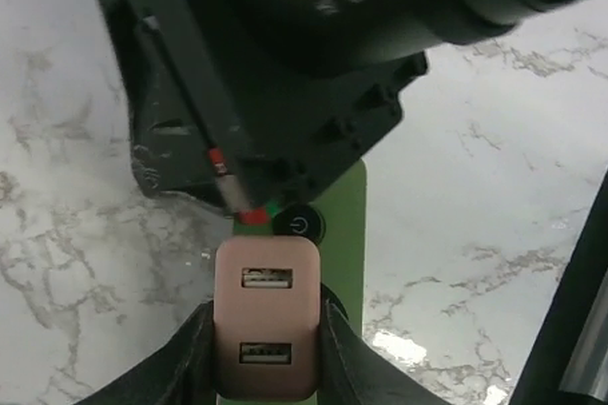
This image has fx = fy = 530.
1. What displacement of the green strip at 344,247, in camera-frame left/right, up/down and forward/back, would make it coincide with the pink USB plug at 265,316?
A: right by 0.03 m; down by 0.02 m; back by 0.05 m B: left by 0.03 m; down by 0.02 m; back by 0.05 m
B: left by 0.03 m; down by 0.02 m; back by 0.05 m
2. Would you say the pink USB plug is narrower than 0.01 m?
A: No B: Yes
A: No
